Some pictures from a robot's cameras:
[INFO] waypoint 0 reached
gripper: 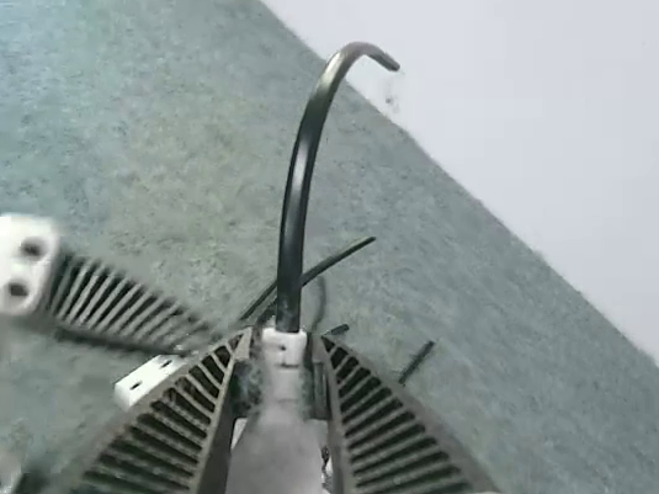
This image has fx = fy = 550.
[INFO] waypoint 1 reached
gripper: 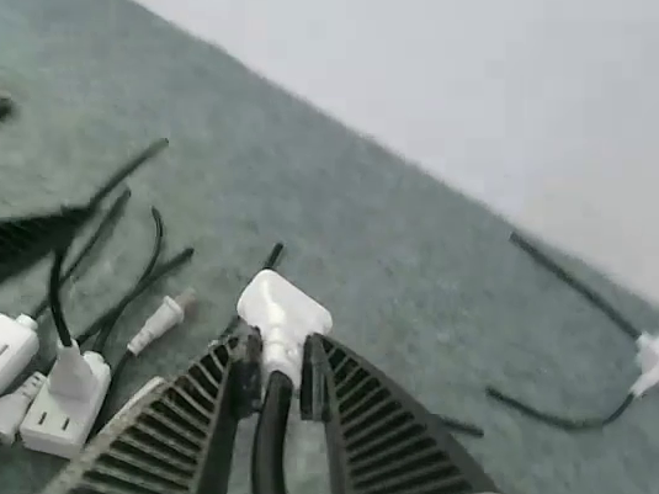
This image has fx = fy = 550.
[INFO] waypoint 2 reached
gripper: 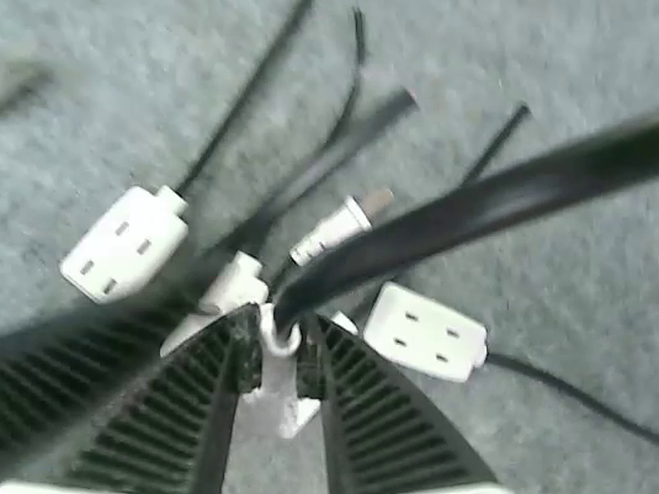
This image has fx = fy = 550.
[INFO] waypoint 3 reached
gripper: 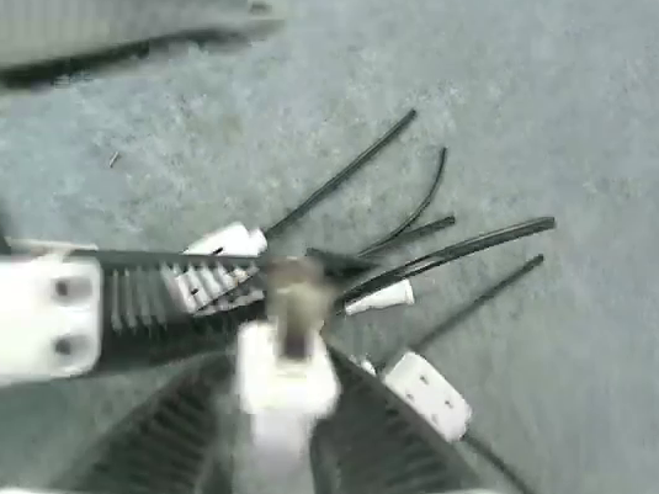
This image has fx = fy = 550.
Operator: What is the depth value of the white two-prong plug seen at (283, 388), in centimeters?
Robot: 10.3 cm or so.
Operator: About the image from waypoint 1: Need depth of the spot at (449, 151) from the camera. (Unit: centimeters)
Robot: 47.5 cm, roughly.
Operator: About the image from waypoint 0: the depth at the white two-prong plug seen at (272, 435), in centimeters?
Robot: Around 11.7 cm.
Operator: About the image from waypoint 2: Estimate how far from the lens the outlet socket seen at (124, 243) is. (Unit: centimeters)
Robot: Estimated at 23.0 cm.
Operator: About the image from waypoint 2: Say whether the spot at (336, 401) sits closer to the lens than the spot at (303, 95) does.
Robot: yes
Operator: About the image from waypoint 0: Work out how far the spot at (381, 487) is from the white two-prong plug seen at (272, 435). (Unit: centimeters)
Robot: Roughly 4.0 cm in a straight line.
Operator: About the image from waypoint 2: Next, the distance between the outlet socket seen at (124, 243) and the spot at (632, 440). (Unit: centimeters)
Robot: My estimate is 25.7 cm.
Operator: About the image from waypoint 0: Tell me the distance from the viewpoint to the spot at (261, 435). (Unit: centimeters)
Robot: It's about 11.6 cm away.
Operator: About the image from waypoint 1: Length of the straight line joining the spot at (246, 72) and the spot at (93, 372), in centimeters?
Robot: Around 33.5 cm.
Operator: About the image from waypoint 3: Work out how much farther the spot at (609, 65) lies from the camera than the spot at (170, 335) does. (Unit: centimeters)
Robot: Depth difference is 27.4 cm.
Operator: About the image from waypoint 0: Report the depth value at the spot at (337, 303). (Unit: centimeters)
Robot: Looks like 42.6 cm.
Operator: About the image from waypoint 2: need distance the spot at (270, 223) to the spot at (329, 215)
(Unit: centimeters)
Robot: I'd say 2.8 cm.
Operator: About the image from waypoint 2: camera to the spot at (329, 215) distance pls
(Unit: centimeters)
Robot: I'd say 26.1 cm.
